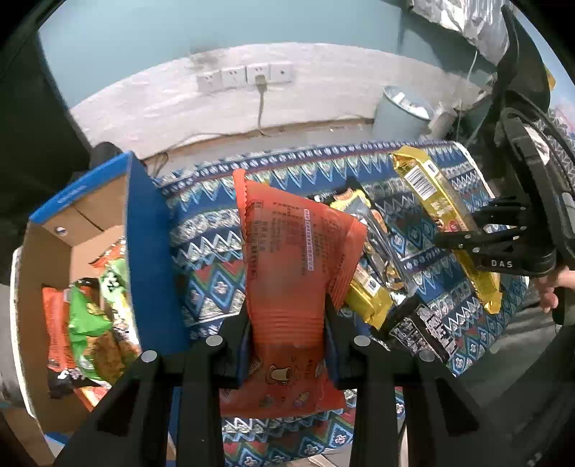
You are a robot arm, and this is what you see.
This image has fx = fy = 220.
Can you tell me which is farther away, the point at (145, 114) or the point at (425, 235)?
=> The point at (145, 114)
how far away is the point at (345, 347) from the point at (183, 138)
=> 93.1 centimeters
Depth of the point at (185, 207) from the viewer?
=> 27.3 centimeters
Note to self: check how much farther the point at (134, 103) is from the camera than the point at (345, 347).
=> 44.8 centimeters
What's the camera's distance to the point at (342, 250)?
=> 13.6 centimeters
